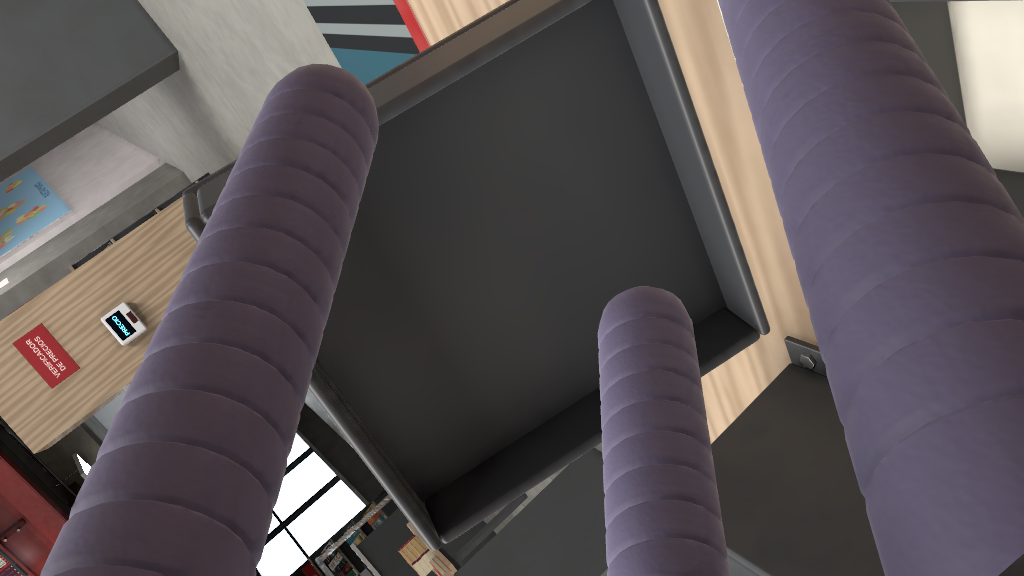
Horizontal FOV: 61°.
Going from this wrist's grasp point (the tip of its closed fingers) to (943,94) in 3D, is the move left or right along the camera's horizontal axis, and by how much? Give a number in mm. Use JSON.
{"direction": "right", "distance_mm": 27}

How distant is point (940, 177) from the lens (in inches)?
2.53

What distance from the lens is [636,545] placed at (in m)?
0.118

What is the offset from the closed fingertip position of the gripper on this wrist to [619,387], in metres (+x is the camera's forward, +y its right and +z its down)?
(0.001, 0.007, 0.041)

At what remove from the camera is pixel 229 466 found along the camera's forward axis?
3.05 inches

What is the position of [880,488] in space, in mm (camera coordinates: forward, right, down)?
(53, 23, 12)

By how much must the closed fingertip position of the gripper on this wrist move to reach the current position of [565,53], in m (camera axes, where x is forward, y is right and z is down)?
(0.101, 0.004, -0.040)

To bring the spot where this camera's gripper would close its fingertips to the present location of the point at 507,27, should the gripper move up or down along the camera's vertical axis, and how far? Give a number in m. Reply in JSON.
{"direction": "up", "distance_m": 0.039}

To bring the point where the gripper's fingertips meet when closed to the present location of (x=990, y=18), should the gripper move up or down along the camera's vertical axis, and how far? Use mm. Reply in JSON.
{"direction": "up", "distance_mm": 44}

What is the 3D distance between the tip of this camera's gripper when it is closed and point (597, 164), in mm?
120

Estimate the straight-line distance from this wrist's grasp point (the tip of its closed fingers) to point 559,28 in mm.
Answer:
107

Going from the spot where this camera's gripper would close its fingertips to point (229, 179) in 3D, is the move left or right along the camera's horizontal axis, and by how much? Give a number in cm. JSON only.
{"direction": "left", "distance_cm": 4.6}

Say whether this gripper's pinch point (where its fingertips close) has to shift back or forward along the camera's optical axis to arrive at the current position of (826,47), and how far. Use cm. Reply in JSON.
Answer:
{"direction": "back", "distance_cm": 5.7}

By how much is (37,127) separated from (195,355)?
5.802 meters

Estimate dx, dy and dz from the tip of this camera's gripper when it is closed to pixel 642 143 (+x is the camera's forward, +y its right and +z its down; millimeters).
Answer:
(121, 28, -18)

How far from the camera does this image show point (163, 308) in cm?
561.7

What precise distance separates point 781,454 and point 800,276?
38.0cm

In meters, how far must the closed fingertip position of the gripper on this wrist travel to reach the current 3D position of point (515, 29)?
0.082

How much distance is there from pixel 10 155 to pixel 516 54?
5670 mm

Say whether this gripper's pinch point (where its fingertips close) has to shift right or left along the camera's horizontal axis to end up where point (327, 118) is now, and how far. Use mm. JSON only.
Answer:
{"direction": "left", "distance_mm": 35}
